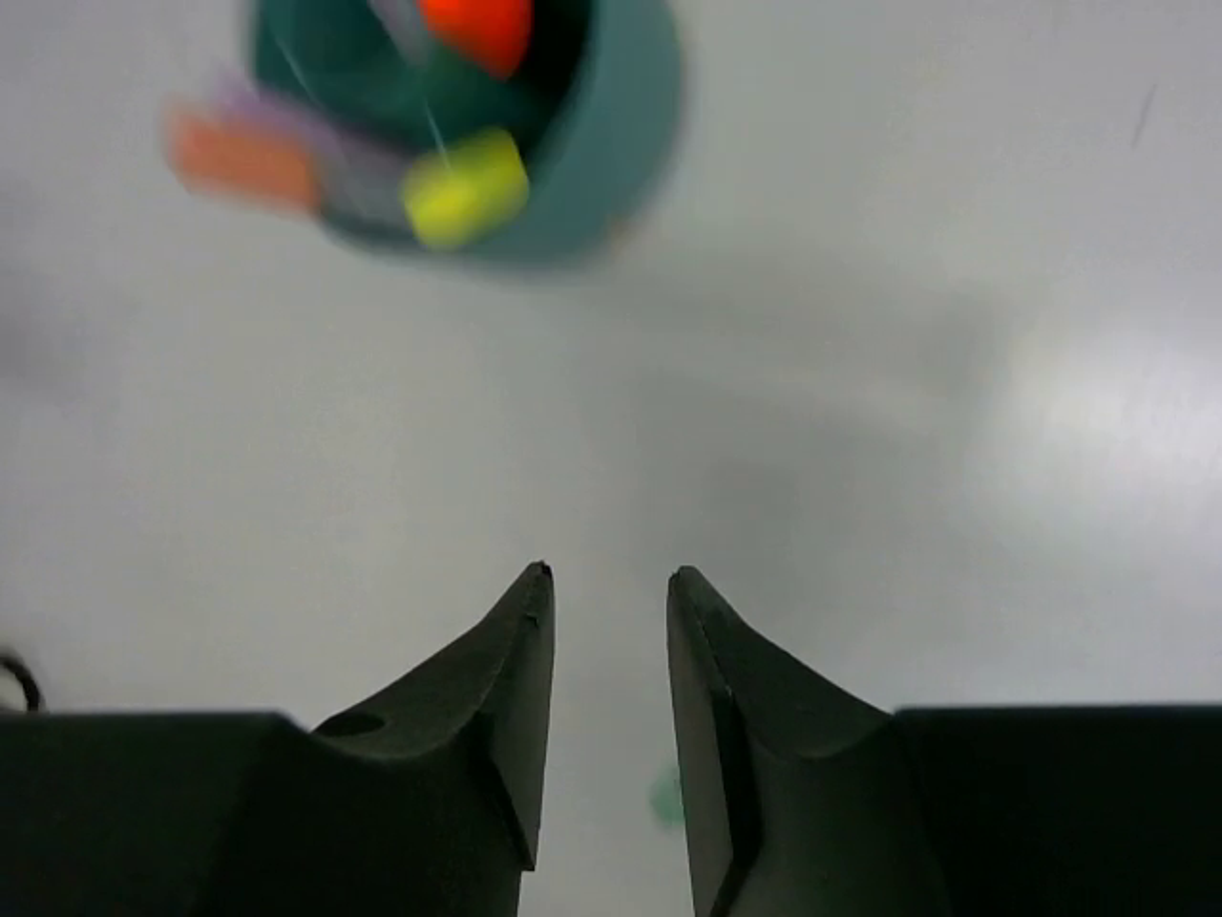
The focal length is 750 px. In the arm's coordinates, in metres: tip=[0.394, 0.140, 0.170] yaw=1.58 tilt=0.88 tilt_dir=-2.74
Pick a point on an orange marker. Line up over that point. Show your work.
Orange marker: pixel (252, 163)
Going straight down, the gripper lands at: (792, 494)
Gap right in the picture ≈ -0.157 m
Gap up in the picture ≈ 0.117 m
Picture right, in the arm's axes = (cos(yaw), sin(yaw)) = (cos(1.58), sin(1.58)) = (-0.009, 1.000)
Picture up, in the arm's axes = (-sin(yaw), cos(yaw)) = (-1.000, -0.009)
Move = gap right * picture right + gap up * picture up = -0.157 * (-0.009, 1.000) + 0.117 * (-1.000, -0.009) = (-0.116, -0.158) m
New position = tip + move = (0.394, 0.140) + (-0.116, -0.158) = (0.278, -0.018) m
Distance to move = sqrt((-0.116)^2 + (-0.158)^2) = 0.196 m
Lined up before the move (within 0.02 m)? 0.196 >= 0.02, so no
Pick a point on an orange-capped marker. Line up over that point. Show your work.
Orange-capped marker: pixel (485, 29)
Going straight down, the gripper lands at: (792, 494)
Gap right in the picture ≈ -0.061 m
Gap up in the picture ≈ 0.141 m
Picture right, in the arm's axes = (cos(yaw), sin(yaw)) = (cos(1.58), sin(1.58)) = (-0.009, 1.000)
Picture up, in the arm's axes = (-sin(yaw), cos(yaw)) = (-1.000, -0.009)
Move = gap right * picture right + gap up * picture up = -0.061 * (-0.009, 1.000) + 0.141 * (-1.000, -0.009) = (-0.140, -0.062) m
New position = tip + move = (0.394, 0.140) + (-0.140, -0.062) = (0.254, 0.078) m
Distance to move = sqrt((-0.140)^2 + (-0.062)^2) = 0.153 m
Lined up before the move (within 0.02 m)? 0.153 >= 0.02, so no
